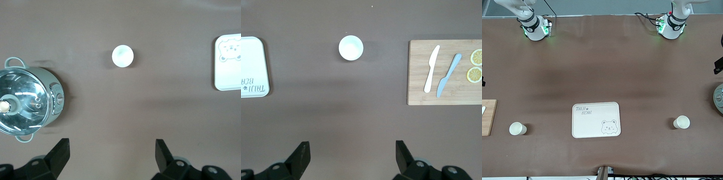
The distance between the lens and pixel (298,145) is 23.2 inches.
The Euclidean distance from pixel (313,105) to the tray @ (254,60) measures 10.7 inches.
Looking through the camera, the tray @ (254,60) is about 21.0 inches away.
